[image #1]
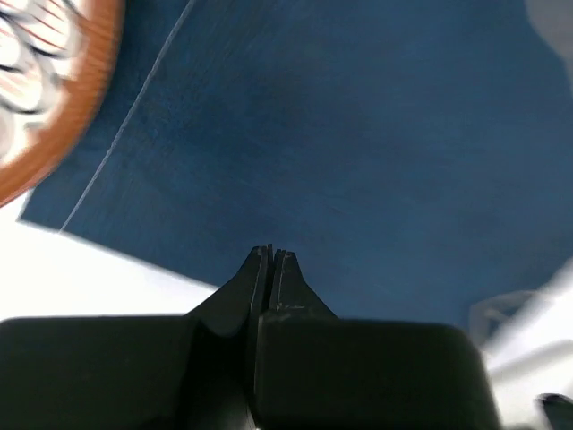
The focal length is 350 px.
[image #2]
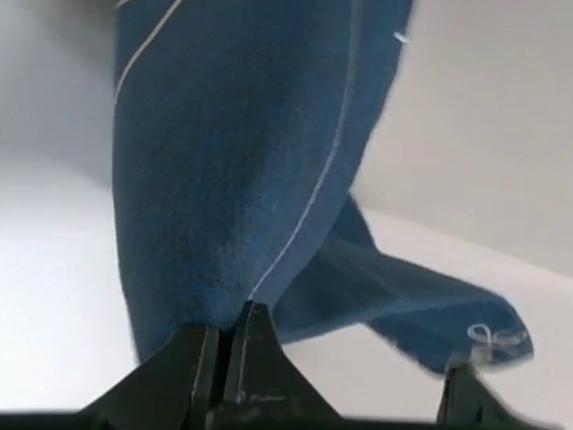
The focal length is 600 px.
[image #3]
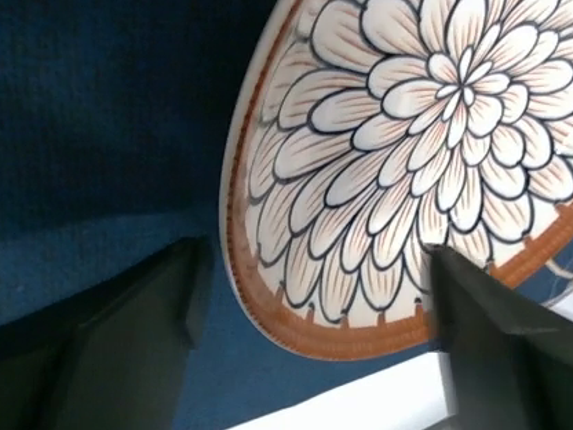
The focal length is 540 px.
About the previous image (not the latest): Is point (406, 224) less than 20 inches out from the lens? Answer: No
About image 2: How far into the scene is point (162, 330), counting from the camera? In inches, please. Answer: 5.1 inches
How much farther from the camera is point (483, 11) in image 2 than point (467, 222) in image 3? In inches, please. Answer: 11.1 inches
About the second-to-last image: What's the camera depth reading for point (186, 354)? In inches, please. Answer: 4.0 inches
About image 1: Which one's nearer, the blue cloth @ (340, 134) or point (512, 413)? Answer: The blue cloth @ (340, 134)
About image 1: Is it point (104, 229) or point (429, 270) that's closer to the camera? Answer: Point (104, 229)
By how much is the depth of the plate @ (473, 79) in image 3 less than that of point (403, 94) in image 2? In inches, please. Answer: 19.7 inches
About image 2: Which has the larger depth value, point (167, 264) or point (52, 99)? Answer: Point (52, 99)
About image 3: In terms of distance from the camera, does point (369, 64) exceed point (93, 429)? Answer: Yes
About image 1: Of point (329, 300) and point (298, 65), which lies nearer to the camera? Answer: Point (298, 65)
